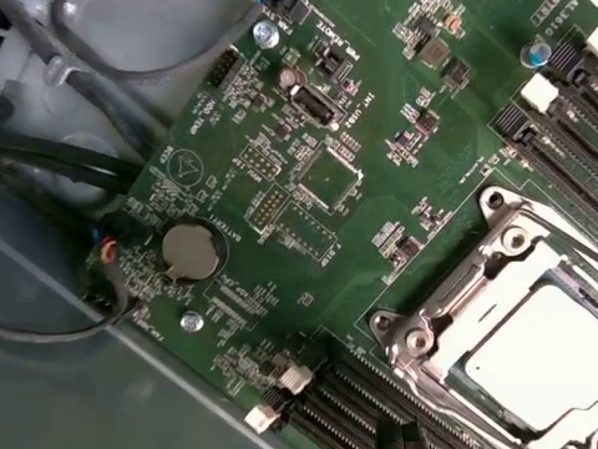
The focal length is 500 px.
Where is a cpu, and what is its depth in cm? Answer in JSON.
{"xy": [543, 356], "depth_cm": 16.7}
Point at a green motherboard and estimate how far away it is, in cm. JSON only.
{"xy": [327, 112], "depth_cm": 14.7}
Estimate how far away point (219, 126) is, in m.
0.165
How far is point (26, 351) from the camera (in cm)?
18.7
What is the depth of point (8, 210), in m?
0.187
